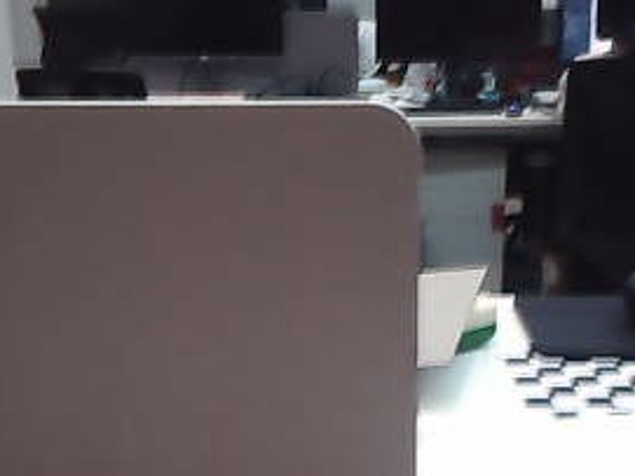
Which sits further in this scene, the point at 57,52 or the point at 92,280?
the point at 57,52

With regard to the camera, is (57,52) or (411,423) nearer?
(411,423)

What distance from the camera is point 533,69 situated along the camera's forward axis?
370.8cm

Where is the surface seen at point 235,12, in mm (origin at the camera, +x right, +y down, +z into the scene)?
(-244, -666, 3259)

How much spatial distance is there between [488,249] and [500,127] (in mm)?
448

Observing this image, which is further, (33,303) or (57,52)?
(57,52)

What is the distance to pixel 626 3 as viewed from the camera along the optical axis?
111.48 inches

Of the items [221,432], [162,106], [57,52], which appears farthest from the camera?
[57,52]

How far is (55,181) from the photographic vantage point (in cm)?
72.9

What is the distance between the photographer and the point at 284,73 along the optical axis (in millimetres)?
3318

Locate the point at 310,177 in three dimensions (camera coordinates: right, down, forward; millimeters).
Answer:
(-5, -40, 718)

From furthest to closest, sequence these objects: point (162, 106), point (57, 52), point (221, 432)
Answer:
point (57, 52)
point (221, 432)
point (162, 106)

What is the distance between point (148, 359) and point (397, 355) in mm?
177

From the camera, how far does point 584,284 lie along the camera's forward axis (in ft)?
9.703

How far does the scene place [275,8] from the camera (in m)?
3.295

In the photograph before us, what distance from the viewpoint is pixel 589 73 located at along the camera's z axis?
2.866 m

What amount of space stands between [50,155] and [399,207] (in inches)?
9.31

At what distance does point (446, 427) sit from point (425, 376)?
14.6 cm

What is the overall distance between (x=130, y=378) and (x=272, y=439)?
0.112 meters

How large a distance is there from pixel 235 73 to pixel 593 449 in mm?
2464

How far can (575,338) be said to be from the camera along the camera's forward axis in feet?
4.164

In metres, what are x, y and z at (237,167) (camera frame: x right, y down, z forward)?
(-0.053, -0.047, 0.720)

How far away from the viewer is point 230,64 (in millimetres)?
3278
